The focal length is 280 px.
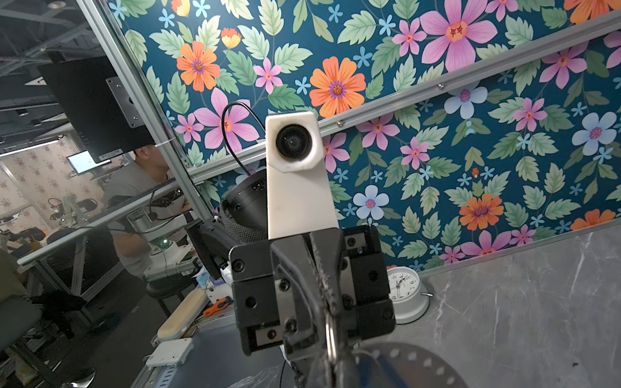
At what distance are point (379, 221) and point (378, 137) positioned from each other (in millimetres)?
200

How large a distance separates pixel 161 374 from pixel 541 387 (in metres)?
0.782

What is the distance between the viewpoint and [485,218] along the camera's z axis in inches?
26.14

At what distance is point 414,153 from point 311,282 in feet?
1.904

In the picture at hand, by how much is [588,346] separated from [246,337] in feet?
1.729

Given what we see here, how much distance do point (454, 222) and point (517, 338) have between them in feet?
0.939

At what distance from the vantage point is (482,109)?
582 mm

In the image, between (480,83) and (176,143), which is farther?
(176,143)

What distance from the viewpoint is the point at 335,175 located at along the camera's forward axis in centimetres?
67.0

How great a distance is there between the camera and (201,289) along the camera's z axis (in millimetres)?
919

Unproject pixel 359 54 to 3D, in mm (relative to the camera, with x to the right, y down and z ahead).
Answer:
(103, -263, 572)

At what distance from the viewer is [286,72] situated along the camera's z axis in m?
0.598

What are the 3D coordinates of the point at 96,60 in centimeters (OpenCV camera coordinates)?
(-48.8, -28.8, 70.3)

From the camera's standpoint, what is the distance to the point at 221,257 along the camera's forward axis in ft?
1.332

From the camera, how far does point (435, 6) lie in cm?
52.8

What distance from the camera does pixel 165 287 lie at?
134.7 cm

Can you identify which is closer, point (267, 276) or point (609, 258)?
point (267, 276)

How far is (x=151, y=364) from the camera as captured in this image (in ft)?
2.376

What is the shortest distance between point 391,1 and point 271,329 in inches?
22.87

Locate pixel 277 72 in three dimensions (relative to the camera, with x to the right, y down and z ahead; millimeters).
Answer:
(-63, -236, 600)

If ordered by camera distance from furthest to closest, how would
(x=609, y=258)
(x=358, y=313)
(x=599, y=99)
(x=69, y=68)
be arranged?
1. (x=69, y=68)
2. (x=599, y=99)
3. (x=609, y=258)
4. (x=358, y=313)

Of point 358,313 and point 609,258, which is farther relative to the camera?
point 609,258

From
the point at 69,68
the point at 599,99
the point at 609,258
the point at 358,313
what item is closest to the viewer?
the point at 358,313
